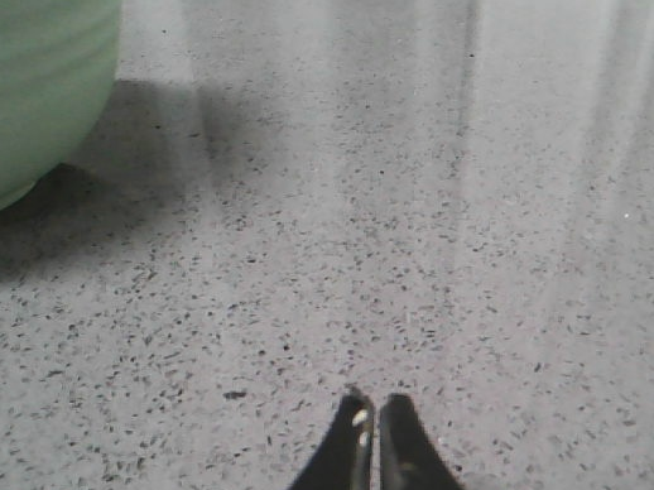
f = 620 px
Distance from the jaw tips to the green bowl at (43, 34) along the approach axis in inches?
About 4.5 in
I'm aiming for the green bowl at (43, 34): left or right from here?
Left
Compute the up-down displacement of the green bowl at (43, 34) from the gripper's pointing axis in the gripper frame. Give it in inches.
2.8 in up
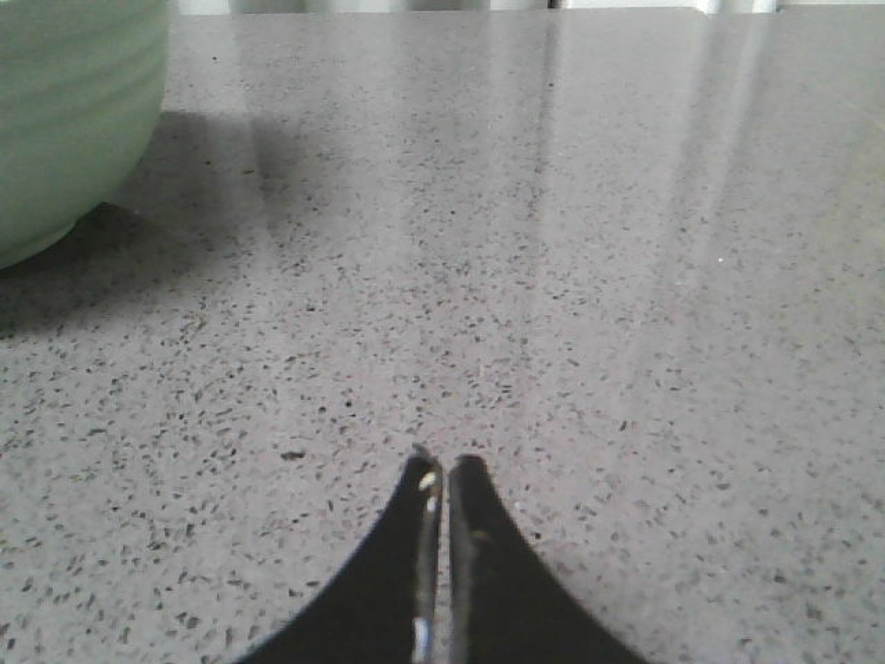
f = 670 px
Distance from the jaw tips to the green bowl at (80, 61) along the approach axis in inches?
About 4.5 in
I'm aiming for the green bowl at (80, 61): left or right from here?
Left
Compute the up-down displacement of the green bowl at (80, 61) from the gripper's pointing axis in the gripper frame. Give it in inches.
2.8 in up
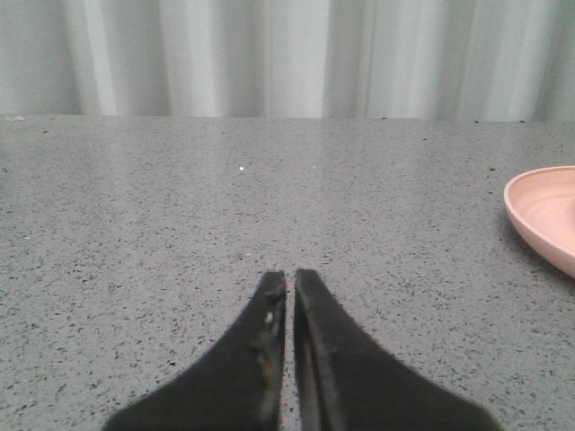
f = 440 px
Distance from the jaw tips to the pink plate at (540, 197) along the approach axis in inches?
About 9.3 in
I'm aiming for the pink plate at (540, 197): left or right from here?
Right
